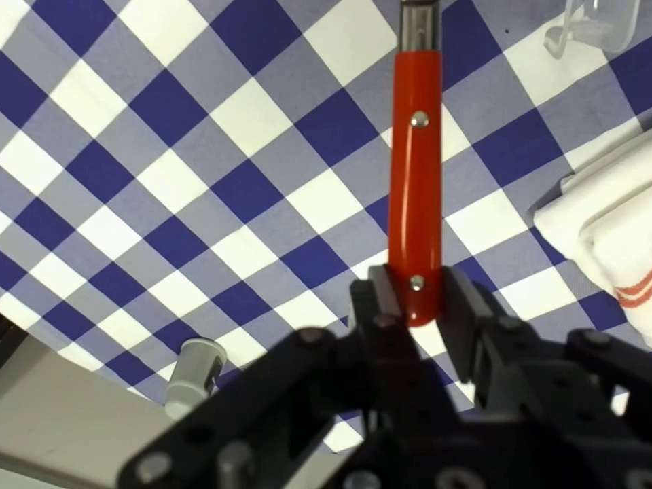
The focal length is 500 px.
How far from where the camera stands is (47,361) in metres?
1.314

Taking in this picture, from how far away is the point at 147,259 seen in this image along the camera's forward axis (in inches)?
17.20

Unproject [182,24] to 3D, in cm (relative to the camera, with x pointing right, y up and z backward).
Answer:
(-9.0, 13.8, -31.2)

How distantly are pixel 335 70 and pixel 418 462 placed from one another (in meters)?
0.276

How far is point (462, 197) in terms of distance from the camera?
1.155ft

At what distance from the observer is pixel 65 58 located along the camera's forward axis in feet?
1.109

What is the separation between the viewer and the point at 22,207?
42.5cm

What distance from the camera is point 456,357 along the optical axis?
14.5 cm

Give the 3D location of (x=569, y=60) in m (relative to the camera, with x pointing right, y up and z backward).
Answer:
(0.141, 0.107, -0.289)

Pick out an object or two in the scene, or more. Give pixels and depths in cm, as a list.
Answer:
- spoon [415,170]: 15.6 cm

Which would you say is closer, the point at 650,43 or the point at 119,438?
the point at 650,43

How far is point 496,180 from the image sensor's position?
34.0cm

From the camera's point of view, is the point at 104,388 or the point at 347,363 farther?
the point at 104,388

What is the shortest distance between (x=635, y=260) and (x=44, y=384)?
4.476ft

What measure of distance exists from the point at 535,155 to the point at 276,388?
0.282m

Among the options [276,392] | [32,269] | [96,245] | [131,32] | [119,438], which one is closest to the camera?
[276,392]

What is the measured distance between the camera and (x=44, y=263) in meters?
0.460

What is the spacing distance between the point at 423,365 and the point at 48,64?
0.352 metres
